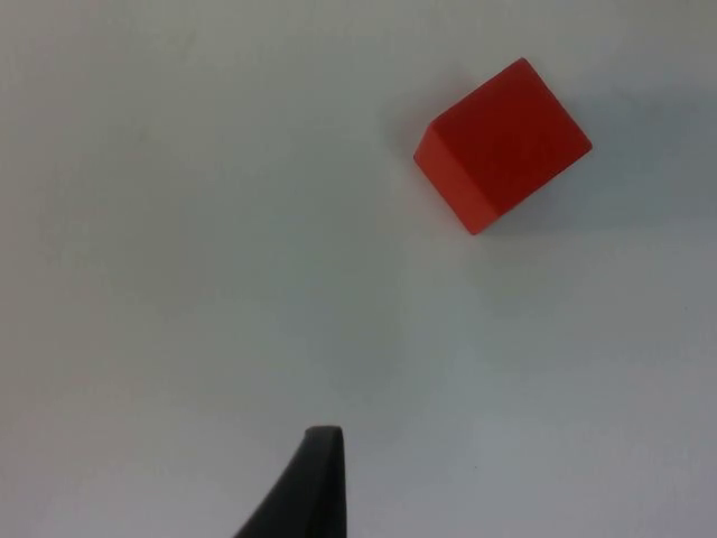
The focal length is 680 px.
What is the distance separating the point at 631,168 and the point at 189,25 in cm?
22.3

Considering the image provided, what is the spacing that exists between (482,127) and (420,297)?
0.083 metres

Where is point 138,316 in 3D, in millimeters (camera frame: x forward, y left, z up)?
(310, 101, -16)

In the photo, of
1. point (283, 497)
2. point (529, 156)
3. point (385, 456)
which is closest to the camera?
point (283, 497)

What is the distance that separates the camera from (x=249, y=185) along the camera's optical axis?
1.054 ft

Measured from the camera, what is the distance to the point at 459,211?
0.317 metres

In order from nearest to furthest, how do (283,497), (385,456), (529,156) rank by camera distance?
(283,497) < (529,156) < (385,456)

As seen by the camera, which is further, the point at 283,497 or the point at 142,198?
the point at 142,198

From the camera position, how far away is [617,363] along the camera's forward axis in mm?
322

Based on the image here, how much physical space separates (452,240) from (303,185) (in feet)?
0.246

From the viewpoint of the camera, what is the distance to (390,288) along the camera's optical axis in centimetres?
31.9

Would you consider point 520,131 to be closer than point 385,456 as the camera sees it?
Yes

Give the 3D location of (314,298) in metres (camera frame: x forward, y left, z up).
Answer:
(0.316, 0.023, -0.008)

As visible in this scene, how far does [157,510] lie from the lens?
0.299 meters

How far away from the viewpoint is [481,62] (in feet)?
1.108

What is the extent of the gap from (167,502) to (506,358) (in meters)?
0.164

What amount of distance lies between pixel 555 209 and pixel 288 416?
0.159 m

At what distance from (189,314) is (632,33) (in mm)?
256

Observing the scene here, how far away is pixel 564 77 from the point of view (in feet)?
1.114

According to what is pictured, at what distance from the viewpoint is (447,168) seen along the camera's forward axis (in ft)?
0.971

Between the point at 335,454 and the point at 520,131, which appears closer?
the point at 335,454

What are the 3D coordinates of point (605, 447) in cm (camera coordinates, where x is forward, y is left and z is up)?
(31.6, -11.1, -7.6)

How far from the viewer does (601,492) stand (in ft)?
1.028
